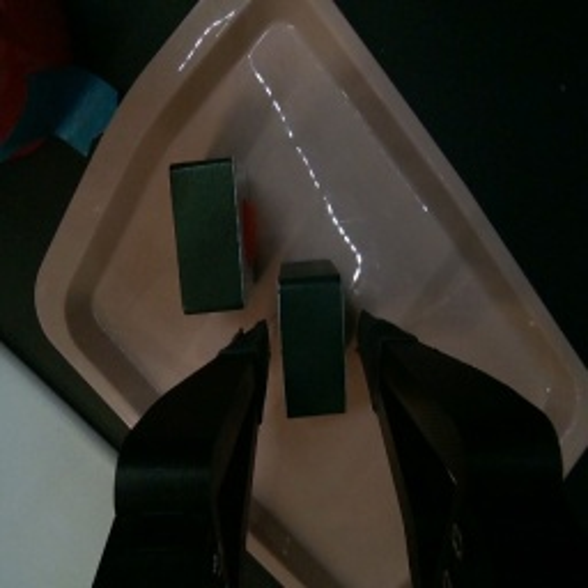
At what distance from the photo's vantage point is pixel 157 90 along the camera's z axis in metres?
0.138

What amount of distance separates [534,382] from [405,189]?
94 mm

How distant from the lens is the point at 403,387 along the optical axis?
0.100 m

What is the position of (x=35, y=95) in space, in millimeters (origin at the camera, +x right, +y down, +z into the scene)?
(-87, -50, 118)

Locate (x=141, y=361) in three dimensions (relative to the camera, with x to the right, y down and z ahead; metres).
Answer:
(-0.069, 0.022, 0.159)

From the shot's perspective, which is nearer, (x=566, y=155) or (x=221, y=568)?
(x=221, y=568)

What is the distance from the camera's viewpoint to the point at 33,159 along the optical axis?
14.6 cm

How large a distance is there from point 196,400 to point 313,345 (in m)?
0.047

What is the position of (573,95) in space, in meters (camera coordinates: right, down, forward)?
(0.120, -0.065, 0.154)

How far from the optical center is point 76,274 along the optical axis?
0.478 ft

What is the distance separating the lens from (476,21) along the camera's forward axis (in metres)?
0.148

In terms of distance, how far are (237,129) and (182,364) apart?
8.0 cm

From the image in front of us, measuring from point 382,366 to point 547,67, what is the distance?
12.5 cm

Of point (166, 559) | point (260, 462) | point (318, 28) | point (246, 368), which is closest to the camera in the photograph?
point (166, 559)

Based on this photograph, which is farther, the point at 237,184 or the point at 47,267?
the point at 47,267

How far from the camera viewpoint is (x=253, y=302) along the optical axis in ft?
0.520

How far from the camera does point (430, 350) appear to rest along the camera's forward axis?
0.106 meters

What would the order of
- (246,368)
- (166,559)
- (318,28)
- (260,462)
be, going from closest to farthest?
(166,559) < (246,368) < (318,28) < (260,462)

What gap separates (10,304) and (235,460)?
0.119 m

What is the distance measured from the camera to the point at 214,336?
16.0 centimetres

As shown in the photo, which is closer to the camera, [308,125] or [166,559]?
[166,559]

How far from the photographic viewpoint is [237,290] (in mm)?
121
